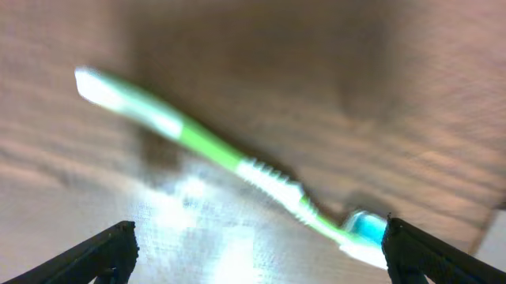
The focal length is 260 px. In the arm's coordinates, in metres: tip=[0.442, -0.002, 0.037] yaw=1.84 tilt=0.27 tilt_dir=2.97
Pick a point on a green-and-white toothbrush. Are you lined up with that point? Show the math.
Green-and-white toothbrush: pixel (107, 91)
Going straight down, the gripper lands at: (243, 187)
Gap right in the picture ≈ -0.061 m
Gap up in the picture ≈ 0.050 m
Picture right, in the arm's axes = (cos(yaw), sin(yaw)) = (cos(1.84), sin(1.84)) = (-0.266, 0.964)
Picture up, in the arm's axes = (-sin(yaw), cos(yaw)) = (-0.964, -0.266)
Move = gap right × picture right + gap up × picture up = -0.061 × (-0.266, 0.964) + 0.050 × (-0.964, -0.266) = (-0.032, -0.072) m
New position = tip + move = (0.442, -0.002) + (-0.032, -0.072) = (0.410, -0.074) m
Distance to move = √((-0.032)² + (-0.072)²) = 0.079 m
Lined up (within 0.02 m)? 0.079 ≥ 0.02, so no
